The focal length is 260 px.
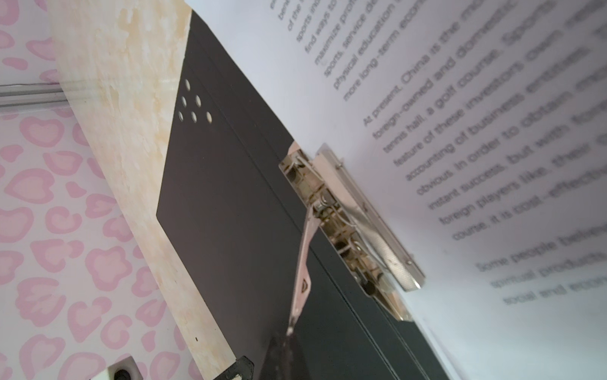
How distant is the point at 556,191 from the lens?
0.08m

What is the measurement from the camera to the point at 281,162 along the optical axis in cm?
13.9

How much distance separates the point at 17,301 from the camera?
40.7cm

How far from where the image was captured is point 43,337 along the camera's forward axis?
16.25 inches

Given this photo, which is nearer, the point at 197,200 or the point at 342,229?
the point at 342,229

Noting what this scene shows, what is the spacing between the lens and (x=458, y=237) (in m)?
0.10

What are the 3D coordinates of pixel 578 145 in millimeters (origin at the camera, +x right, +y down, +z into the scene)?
(69, -10, 71)

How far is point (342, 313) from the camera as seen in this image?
14.9 cm

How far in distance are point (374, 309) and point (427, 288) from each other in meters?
0.04

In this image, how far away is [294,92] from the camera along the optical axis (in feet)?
0.40

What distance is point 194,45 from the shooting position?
165 millimetres

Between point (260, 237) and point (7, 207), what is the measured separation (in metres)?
0.59

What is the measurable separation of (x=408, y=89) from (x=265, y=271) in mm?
151

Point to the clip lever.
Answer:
[302,266]

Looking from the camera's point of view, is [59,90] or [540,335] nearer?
[540,335]

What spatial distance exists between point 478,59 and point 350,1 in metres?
0.05

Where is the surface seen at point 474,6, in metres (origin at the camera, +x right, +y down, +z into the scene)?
(0.046, -0.046, 0.075)

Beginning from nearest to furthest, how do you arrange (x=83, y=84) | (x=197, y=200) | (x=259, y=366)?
(x=197, y=200) → (x=259, y=366) → (x=83, y=84)
